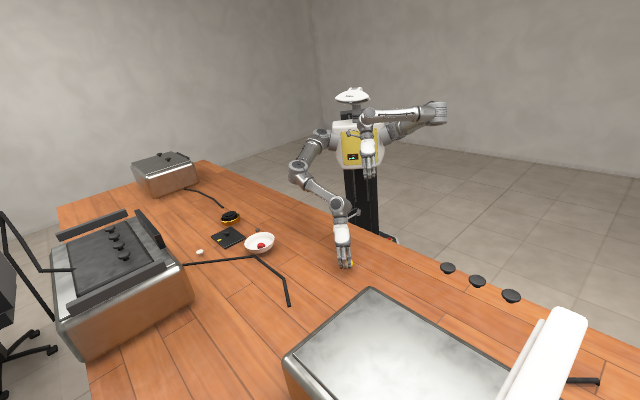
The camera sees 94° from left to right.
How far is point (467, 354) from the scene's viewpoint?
28.46 inches

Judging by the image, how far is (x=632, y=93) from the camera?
9.930 ft

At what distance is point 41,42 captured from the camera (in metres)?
3.475

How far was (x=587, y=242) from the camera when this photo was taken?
2.442 meters

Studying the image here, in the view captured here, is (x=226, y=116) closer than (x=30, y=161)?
No

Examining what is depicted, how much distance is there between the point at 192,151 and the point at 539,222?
474.3 cm

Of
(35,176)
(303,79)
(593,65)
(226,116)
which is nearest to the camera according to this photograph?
(593,65)

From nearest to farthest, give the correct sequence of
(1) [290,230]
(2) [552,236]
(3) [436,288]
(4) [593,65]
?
(3) [436,288], (1) [290,230], (2) [552,236], (4) [593,65]

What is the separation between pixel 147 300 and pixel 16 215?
4057 mm

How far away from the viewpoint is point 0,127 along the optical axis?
3439mm

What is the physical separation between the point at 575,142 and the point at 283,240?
12.498ft

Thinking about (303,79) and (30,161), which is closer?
(30,161)

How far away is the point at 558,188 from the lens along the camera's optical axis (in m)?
3.249

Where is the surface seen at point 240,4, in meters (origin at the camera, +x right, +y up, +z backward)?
(-1.271, 3.126, -4.820)

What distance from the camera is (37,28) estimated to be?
342.5 cm

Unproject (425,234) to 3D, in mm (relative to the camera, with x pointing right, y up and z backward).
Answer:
(982, -321, -2806)

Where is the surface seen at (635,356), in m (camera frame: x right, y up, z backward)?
(0.899, -0.446, -0.859)

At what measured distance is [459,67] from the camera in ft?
13.568

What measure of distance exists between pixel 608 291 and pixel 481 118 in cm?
280.8

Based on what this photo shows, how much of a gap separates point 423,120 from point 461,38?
3.440 m

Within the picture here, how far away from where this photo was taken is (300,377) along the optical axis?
2.432 feet

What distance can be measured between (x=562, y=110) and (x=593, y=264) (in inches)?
83.62
